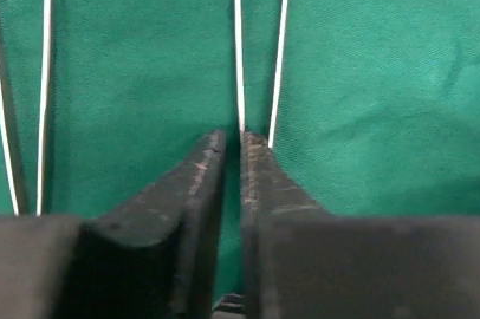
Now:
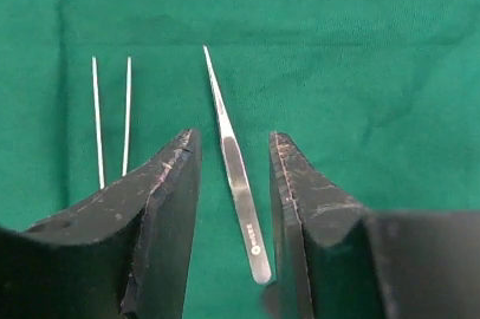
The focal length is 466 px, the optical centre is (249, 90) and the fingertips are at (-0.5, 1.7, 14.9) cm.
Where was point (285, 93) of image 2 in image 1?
out of view
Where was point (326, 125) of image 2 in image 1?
[388, 57]
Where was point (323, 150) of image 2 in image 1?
[375, 98]
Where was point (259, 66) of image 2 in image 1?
out of view
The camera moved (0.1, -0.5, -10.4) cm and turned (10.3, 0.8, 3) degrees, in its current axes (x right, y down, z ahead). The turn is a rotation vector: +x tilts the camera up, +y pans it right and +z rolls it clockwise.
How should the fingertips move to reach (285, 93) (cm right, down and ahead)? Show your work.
Same point in image 1: out of view, so can't triangulate
Depth by eye: about 25.2 cm
Right of the camera = (x - centre x) * depth / focal length = (285 - 249) * 25.2 / 466 = 1.9 cm
Down from the camera = (y - centre y) * depth / focal length = (93 - 90) * 25.2 / 466 = 0.2 cm
From the fingertips = (right, down, depth) - fingertips = (1.9, 0.2, 25.2) - (-0.5, 1.7, 14.9) = (2.4, -1.5, 10.3) cm
Between the fingers? no
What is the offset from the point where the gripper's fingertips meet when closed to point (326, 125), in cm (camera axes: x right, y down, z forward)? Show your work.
Same point in image 1: (388, 57)
Lens distortion: small
Corrected for the turn = (388, 57) rotated by (-10.3, -0.8, -3) degrees = (381, 134)
Parallax in x = 381 - 326 = 55 px
Pixels from centre = 381 - 249 = 132 px
Depth = (focal length * move right - pixels from centre * move ahead) / parallax = (466 * 0.1 - 132 * (-10.4)) / 55 = (46.6 - (-1372.8)) / 55 = 1419.4 / 55 = 25.8 cm
Right of the camera = (x - centre x) * depth / focal length = (326 - 249) * 25.8 / 466 = 4.3 cm
Down from the camera = (y - centre y) * depth / focal length = (125 - 90) * 25.8 / 466 = 1.9 cm
From the fingertips = (right, down, depth) - fingertips = (4.3, 1.9, 25.8) - (-0.5, 1.7, 14.9) = (4.8, 0.2, 10.9) cm
Between the fingers? no
